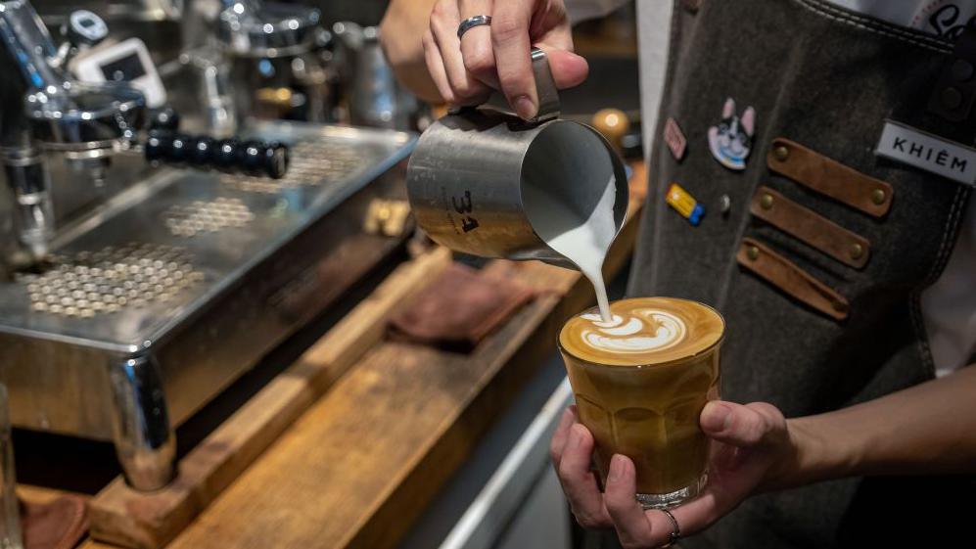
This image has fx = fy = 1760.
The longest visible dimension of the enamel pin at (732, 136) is 40 mm.
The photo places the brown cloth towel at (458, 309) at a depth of 1252 mm.
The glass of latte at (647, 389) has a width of 70 mm.
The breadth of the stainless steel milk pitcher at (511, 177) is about 84 mm.
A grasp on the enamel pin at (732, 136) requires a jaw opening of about 26 mm.
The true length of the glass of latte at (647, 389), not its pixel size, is 102 mm.
